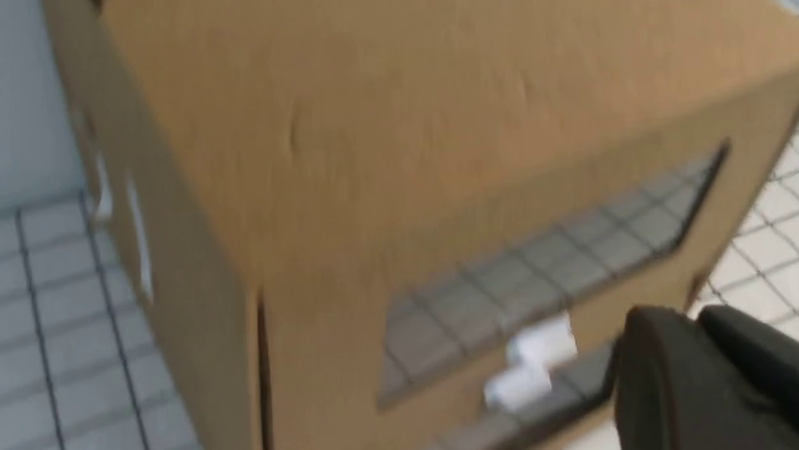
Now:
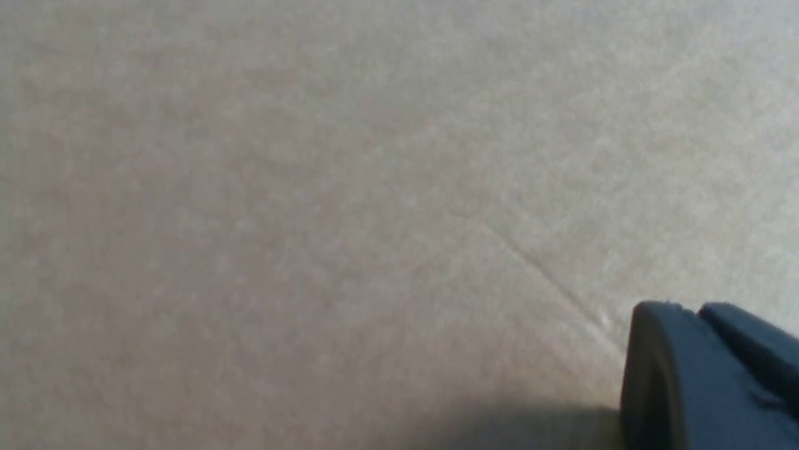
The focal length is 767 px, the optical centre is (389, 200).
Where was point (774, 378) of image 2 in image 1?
on the gripper
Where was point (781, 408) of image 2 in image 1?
on the gripper
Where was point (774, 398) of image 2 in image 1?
on the gripper
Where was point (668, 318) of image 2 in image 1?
on the gripper
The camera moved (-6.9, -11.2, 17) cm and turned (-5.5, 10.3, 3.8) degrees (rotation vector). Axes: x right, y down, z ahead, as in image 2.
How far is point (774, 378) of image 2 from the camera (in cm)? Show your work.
Same point in image 1: it moves with the camera, so can't triangulate
Estimated depth ~ 9.0 cm
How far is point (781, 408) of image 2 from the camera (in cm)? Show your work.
Same point in image 1: it moves with the camera, so can't triangulate
Estimated depth ~ 8.3 cm
